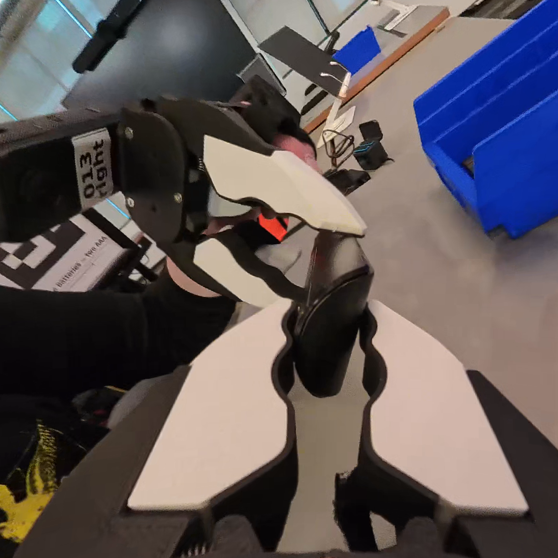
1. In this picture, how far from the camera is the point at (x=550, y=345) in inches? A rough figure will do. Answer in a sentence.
Its depth is about 9 inches.
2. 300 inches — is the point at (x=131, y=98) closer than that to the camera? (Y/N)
Y.
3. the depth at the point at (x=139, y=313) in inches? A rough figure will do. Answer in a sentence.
It's about 20 inches away.
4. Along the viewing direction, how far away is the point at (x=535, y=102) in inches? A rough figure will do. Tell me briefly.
Maybe 16 inches.
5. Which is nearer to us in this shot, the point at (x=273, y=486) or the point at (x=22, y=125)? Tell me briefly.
Closer: the point at (x=273, y=486)
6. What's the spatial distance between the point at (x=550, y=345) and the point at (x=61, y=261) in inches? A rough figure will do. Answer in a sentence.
They're about 32 inches apart.
